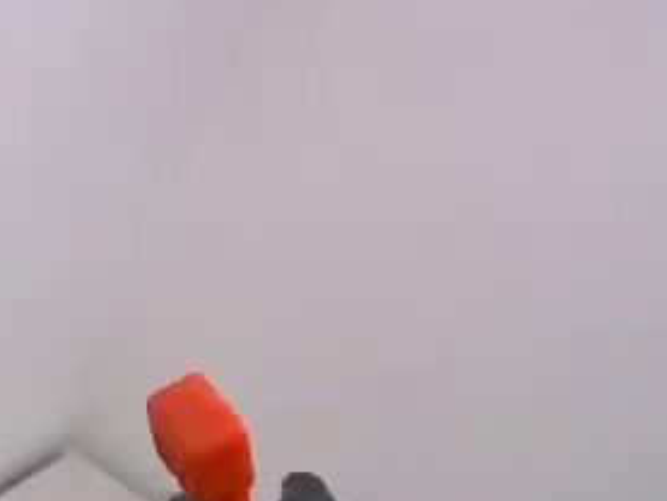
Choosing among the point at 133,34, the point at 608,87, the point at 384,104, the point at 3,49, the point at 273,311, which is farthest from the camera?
the point at 273,311

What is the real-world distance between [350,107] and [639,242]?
289 mm

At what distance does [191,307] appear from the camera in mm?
987

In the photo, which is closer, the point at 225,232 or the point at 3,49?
the point at 3,49

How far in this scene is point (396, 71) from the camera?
895 millimetres

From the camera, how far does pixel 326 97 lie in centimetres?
91.7

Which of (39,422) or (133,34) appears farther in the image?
(39,422)

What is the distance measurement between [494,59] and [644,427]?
0.356 meters

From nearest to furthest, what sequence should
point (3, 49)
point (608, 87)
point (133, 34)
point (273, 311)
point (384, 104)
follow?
point (3, 49) < point (133, 34) < point (608, 87) < point (384, 104) < point (273, 311)

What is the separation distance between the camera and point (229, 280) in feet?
3.186

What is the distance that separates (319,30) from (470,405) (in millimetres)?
388

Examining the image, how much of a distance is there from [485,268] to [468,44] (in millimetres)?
208

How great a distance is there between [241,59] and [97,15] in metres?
0.274

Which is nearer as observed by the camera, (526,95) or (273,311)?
(526,95)

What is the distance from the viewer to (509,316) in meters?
0.896

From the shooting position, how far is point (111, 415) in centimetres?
102.9

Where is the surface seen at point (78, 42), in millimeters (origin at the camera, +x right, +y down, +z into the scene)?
(-187, -152, 667)

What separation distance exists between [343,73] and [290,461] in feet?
1.303

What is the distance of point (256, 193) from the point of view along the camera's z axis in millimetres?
950

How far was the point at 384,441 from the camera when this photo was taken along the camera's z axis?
37.29 inches

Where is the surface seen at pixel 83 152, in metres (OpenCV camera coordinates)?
(-0.205, -0.080, 0.752)

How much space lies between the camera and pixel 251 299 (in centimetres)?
96.7

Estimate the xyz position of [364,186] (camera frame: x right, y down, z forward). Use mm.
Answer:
(29, -63, 919)
